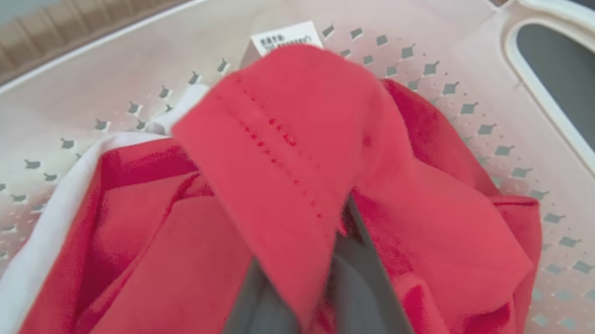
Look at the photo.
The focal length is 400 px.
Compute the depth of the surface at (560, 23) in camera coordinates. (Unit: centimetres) Approximately 10.8 centimetres.
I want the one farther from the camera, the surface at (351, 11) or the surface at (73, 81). That would be the surface at (351, 11).
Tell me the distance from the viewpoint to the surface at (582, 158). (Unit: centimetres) Approximately 13.5 centimetres.
